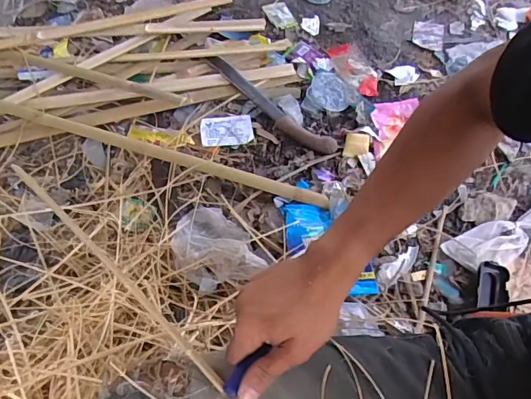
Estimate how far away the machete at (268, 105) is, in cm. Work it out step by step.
Edges: (205, 59), (334, 152)
Real size ≈ 34.1 cm
Size in pixels = sqrt((334 - 205)^2 + (152 - 59)^2) = 159 px
Focal length ≈ 450 px
Depth = focal length * real size / size in pixels = 450 * 34.1 / 159 = 96.5 cm
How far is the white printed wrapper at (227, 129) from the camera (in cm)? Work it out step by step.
Edges: (200, 133), (252, 128)
Real size ≈ 11.3 cm
Size in pixels = sqrt((252 - 200)^2 + (133 - 128)^2) = 52 px
Depth = focal length * real size / size in pixels = 450 * 11.3 / 52 = 97.8 cm
